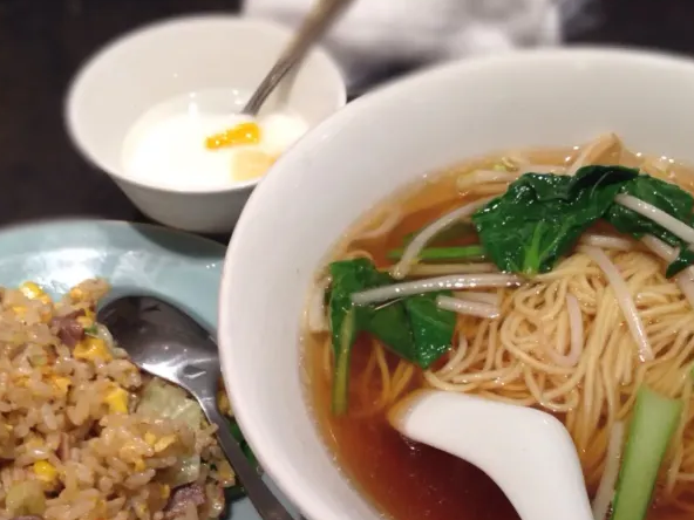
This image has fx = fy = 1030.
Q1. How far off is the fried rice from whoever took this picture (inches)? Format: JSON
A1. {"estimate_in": 12.3}

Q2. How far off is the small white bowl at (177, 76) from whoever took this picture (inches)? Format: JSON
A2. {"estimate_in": 16.9}

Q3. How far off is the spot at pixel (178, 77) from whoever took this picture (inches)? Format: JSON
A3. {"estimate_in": 16.9}

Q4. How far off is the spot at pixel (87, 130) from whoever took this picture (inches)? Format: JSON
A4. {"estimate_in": 15.4}

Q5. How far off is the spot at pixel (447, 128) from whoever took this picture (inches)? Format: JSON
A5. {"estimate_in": 13.1}

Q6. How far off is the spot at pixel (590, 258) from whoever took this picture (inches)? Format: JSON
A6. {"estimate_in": 13.0}

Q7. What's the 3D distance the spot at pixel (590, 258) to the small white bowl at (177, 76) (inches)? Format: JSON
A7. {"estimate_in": 8.0}

